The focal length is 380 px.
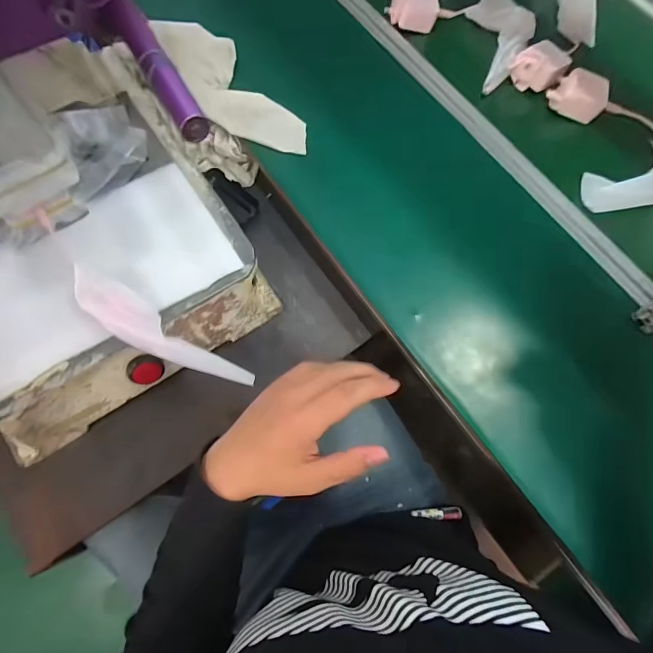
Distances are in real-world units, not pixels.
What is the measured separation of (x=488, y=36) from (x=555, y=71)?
13.7cm

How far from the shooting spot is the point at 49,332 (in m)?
0.506

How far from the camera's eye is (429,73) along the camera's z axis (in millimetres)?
652

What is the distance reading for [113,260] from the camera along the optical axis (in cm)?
43.2

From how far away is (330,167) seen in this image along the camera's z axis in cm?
75.9

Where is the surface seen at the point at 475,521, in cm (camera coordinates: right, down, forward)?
(29.1, 38.7, 73.7)

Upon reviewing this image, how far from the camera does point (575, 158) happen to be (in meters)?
0.683

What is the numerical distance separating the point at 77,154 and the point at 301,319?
0.379 metres

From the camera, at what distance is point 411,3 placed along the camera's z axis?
672 mm

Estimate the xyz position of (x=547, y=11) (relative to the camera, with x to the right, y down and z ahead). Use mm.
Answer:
(392, -561, 742)

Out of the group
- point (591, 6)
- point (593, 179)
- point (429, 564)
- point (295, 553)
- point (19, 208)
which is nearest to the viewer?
point (429, 564)

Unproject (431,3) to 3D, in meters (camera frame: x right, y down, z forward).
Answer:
(0.169, -0.531, 0.672)

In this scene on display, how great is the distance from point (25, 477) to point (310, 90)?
0.764 metres

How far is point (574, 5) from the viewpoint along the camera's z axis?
697mm

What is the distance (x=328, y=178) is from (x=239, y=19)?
0.299m

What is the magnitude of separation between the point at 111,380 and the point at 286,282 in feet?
0.904

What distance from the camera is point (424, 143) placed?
78.8cm

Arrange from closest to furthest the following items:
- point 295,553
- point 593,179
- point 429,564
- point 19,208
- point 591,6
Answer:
1. point 429,564
2. point 19,208
3. point 295,553
4. point 593,179
5. point 591,6

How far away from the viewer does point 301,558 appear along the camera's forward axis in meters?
0.504

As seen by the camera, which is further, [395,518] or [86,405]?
[395,518]

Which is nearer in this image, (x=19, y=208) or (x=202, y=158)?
(x=19, y=208)

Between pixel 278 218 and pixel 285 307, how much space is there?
154mm

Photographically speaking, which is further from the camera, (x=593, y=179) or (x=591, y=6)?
(x=591, y=6)
